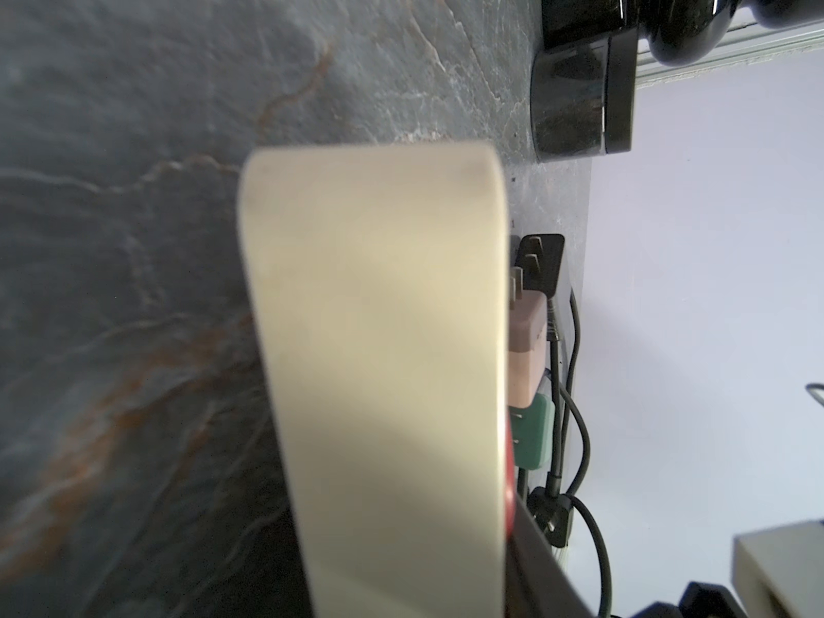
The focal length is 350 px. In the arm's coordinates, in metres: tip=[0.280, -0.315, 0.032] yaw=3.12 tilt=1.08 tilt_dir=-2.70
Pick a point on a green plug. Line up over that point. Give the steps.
Green plug: at (530, 419)
Going straight down, the gripper lands at: (366, 482)
Gap right in the image ≈ 0.117 m
Gap up in the image ≈ -0.016 m, ignoring height (the point only appears above the landing spot because of the viewpoint)
Image right, in the arm's axes = (cos(yaw), sin(yaw)) = (cos(3.12), sin(3.12)) = (-1.000, 0.022)
Image up, in the arm's axes = (-sin(yaw), cos(yaw)) = (-0.022, -1.000)
Move = gap right * image right + gap up * image up = 0.117 * (-1.000, 0.022) + (-0.016) * (-0.022, -1.000) = (-0.117, 0.019) m
Goal = tip + move = (0.280, -0.315) + (-0.117, 0.019) = (0.163, -0.296) m
Distance to move = sqrt((-0.117)^2 + 0.019^2) = 0.119 m
Lined up before moving (within 0.02 m)? 0.119 >= 0.02, so no
